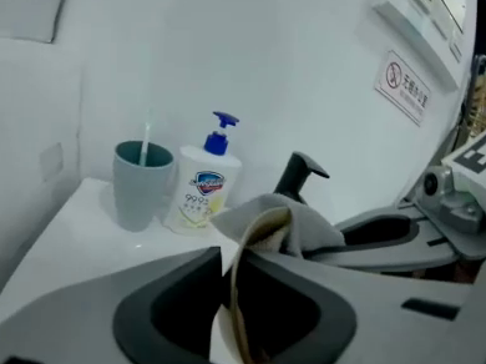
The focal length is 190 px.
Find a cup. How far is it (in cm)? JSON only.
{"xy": [140, 187], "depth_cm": 22.2}
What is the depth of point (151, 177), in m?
0.222
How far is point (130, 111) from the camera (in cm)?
32.6
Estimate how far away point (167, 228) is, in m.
0.293
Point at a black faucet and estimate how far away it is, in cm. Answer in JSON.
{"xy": [300, 165], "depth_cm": 28.8}
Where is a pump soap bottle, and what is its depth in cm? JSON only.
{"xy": [207, 172], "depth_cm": 24.9}
